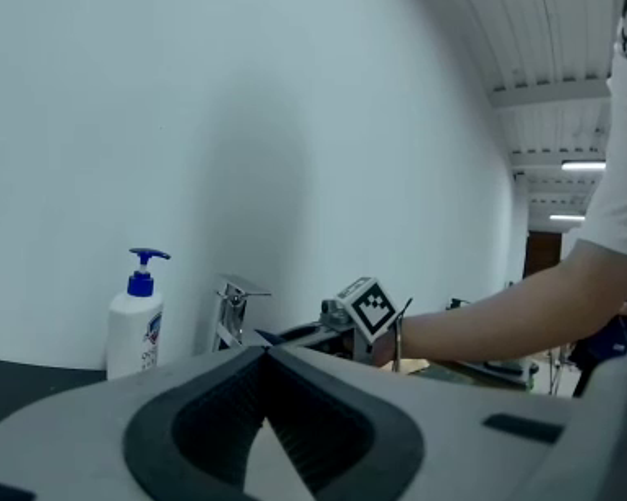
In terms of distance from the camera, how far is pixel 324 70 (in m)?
0.505

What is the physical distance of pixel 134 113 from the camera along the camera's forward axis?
0.869 feet

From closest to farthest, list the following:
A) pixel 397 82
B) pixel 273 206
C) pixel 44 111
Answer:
pixel 44 111 < pixel 273 206 < pixel 397 82

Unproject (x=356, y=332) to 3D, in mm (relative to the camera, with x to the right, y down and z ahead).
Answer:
(58, 107, 325)

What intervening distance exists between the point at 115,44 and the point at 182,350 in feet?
1.692

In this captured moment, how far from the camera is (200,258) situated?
1.230ft

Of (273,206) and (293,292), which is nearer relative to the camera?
(273,206)

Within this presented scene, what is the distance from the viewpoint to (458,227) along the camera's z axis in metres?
1.245

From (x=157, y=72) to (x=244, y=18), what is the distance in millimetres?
227

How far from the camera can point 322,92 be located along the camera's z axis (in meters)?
0.509

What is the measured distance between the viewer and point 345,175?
0.587 meters

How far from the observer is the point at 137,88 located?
0.849ft

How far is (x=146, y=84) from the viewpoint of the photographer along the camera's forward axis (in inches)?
10.46

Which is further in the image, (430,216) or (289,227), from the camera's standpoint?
(430,216)

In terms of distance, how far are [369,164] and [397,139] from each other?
19.3 cm

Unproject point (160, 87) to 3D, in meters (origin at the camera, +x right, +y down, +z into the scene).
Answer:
(-0.227, -0.253, 0.282)

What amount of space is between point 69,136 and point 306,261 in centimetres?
48.3

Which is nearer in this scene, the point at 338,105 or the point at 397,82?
the point at 338,105

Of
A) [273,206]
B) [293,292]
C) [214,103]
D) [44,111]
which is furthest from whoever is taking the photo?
[293,292]

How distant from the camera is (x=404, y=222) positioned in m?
0.816

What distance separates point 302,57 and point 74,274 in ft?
2.001

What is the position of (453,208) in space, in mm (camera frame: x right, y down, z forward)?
(690, -193, 1165)

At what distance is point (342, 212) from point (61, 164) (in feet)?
1.827
